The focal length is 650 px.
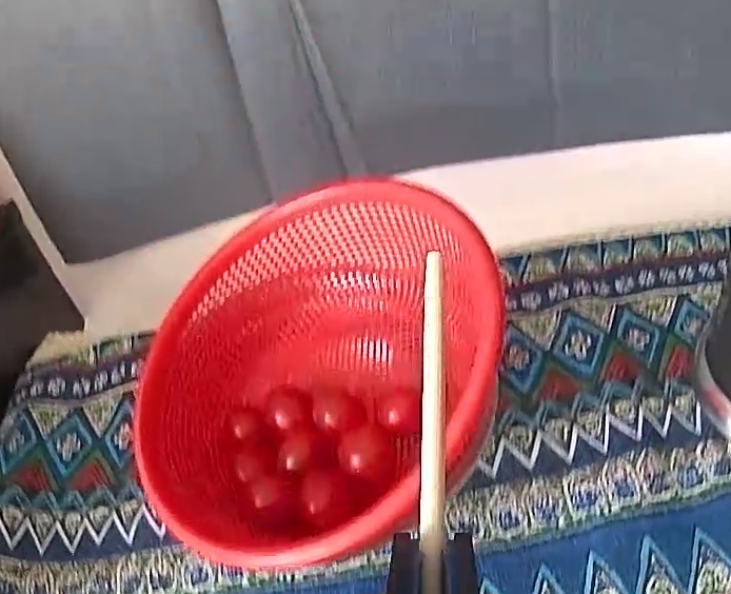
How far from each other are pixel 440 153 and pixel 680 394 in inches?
9.58

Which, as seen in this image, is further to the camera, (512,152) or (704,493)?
(512,152)

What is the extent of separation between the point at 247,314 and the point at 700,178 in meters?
0.343

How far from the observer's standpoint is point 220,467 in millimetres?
295

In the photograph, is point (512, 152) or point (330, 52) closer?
point (330, 52)

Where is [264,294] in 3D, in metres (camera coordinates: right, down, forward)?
(-0.053, -0.002, 0.344)

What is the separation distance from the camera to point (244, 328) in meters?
0.343

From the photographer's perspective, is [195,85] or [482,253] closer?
[482,253]

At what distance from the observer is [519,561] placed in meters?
0.257

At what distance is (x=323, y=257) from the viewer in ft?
1.105

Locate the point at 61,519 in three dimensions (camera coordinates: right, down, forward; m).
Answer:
(-0.167, 0.113, 0.309)

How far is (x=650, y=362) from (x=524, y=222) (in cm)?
15.0

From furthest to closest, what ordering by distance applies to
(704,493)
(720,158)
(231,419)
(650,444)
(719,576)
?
(720,158) → (231,419) → (650,444) → (704,493) → (719,576)

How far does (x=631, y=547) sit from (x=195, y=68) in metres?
0.370

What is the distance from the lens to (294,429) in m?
0.292

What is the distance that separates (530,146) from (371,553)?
31.7 centimetres

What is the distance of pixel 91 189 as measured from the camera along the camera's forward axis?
444 millimetres

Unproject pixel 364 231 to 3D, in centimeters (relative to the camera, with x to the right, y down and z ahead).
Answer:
(0.0, -3.2, 31.8)

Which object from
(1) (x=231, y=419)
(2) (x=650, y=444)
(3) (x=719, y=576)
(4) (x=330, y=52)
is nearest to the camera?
(3) (x=719, y=576)

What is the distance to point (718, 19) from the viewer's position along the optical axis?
386mm

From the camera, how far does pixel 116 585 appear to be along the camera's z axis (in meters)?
0.280

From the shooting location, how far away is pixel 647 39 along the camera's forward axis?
1.314 ft

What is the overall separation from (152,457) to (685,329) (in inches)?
11.34
